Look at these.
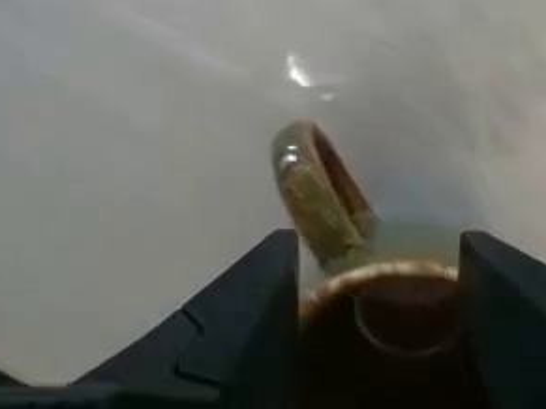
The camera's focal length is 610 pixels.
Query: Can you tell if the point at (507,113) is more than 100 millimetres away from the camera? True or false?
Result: true
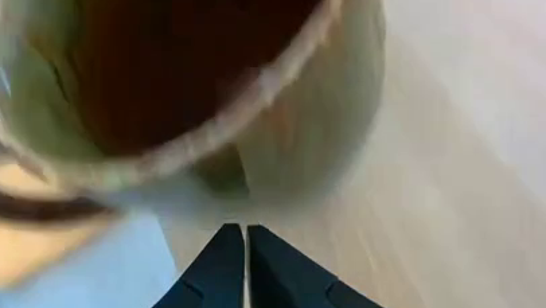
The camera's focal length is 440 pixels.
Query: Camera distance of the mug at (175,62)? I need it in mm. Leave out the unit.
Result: 148
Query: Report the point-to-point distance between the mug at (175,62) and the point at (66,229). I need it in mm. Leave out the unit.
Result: 299
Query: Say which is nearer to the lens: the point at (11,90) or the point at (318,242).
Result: point at (11,90)
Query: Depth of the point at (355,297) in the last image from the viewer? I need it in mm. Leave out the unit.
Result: 71
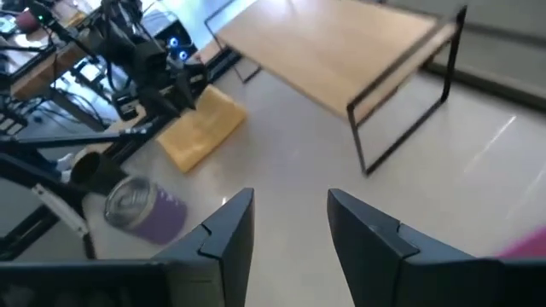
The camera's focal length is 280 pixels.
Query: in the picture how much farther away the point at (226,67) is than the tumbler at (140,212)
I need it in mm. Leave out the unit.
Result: 306
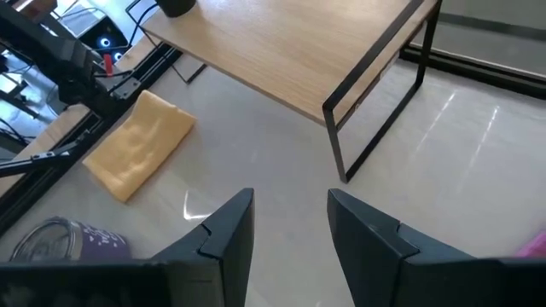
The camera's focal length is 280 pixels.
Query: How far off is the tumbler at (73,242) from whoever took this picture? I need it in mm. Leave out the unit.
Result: 354
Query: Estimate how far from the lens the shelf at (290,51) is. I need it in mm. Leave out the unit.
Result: 331
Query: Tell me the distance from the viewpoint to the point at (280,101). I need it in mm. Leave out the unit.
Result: 309
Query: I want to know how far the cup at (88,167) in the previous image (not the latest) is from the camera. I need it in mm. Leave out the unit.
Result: 567
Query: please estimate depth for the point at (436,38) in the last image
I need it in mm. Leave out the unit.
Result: 1554
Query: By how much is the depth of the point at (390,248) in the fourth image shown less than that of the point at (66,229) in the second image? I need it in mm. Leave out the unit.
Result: 317
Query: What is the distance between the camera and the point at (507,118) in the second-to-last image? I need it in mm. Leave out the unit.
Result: 429
